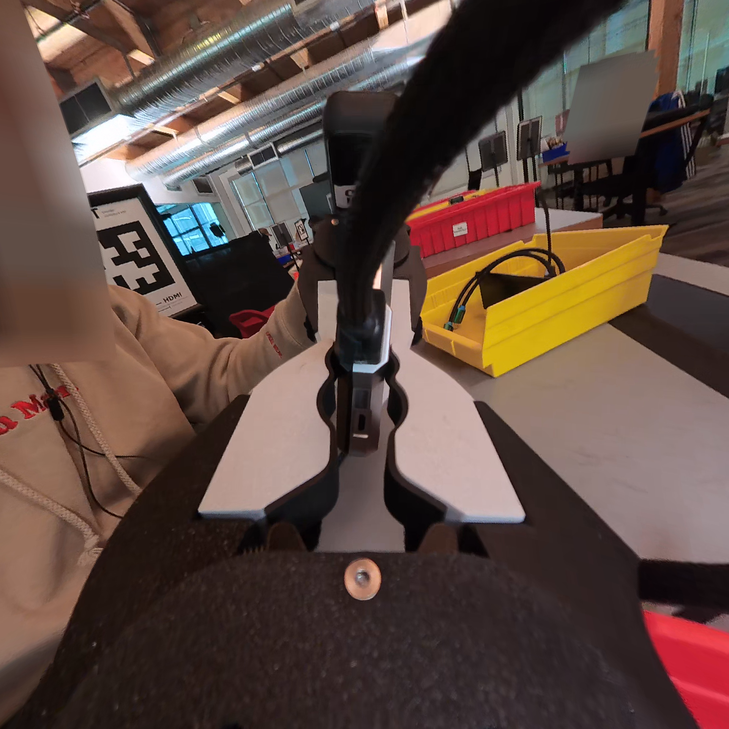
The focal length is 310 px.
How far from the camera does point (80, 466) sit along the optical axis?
30.3cm

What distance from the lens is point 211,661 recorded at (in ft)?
0.134

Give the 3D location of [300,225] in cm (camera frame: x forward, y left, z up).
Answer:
(487.6, 101.4, 221.9)

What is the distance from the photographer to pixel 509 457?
7.6cm

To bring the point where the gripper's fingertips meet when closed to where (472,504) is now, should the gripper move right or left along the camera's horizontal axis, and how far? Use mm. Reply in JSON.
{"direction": "right", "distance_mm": 24}

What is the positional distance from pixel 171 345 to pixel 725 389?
0.617 metres

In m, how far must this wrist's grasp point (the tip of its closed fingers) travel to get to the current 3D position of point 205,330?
0.416

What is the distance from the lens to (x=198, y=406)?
442 mm

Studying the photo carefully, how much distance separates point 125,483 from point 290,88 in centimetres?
600.9

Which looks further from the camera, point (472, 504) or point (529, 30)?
point (472, 504)

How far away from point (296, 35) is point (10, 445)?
13.717 ft

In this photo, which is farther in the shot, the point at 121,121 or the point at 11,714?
the point at 121,121

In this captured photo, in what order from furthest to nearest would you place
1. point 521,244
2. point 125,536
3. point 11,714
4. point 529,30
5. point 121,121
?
point 121,121 > point 521,244 > point 11,714 > point 125,536 > point 529,30

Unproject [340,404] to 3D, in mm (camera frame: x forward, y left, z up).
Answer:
(123, 10, -16)

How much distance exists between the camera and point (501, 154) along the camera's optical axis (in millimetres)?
3132

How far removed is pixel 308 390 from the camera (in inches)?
3.81

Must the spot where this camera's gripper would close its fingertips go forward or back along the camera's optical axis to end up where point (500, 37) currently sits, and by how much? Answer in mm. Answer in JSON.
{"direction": "back", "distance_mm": 111}

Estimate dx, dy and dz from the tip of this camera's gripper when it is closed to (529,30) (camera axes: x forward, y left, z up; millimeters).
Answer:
(-111, -19, 28)

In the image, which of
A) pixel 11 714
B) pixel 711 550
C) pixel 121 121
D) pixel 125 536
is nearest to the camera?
pixel 125 536

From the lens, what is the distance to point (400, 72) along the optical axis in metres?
4.969

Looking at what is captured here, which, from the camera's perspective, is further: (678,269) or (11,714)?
(678,269)

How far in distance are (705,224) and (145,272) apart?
12.700ft

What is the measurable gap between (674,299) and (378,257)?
1.860ft

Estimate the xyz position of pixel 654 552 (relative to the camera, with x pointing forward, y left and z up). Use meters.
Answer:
(0.192, -0.182, -0.118)

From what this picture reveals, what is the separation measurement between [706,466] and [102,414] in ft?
1.805

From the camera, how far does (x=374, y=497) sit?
298 mm

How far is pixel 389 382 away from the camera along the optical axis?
118 mm
